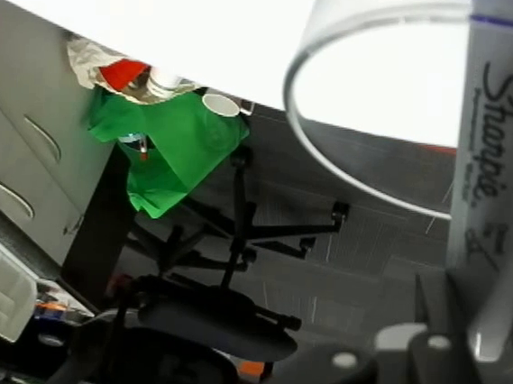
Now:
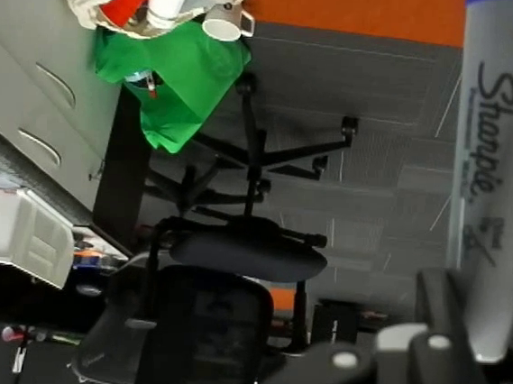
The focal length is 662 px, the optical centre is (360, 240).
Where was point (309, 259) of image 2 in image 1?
[280, 340]
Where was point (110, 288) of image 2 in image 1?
[73, 340]
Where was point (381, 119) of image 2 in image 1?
[373, 209]
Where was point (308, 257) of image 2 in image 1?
[280, 338]
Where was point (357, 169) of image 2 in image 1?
[344, 254]
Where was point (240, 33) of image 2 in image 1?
[239, 111]
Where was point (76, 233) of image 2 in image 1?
[41, 286]
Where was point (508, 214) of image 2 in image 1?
moved
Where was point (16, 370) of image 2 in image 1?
out of view
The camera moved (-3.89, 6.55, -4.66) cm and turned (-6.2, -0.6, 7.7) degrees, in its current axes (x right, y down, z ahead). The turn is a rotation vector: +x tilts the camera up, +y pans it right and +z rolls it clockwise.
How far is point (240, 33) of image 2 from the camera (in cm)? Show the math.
Match in image 1: (239, 111)
Lens distortion: small
Without the rotation = (239, 111) rotated by (6.2, 0.6, -7.7) degrees = (222, 53)
Disparity in y = 53 - 33 = 20 px
Pixels from centre = 53 - 240 = -187 px
Depth = (focal length * move down - pixels from centre * move ahead) / disparity = (662 * 6.55 - (-187) * (-4.66)) / 20 = (4336.1 - 871.42) / 20 = 3464.68 / 20 = 173.2 cm
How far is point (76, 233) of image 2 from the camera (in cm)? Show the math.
Match in image 1: (41, 286)
Lens distortion: small
Without the rotation = (41, 286) rotated by (6.2, 0.6, -7.7) degrees = (55, 256)
Disparity in y = 256 - 233 = 23 px
Pixels from centre = 256 - 240 = 16 px
Depth = (focal length * move down - pixels from centre * move ahead) / disparity = (662 * 6.55 - 16 * (-4.66)) / 23 = (4336.1 - (-74.56)) / 23 = 4410.66 / 23 = 191.8 cm
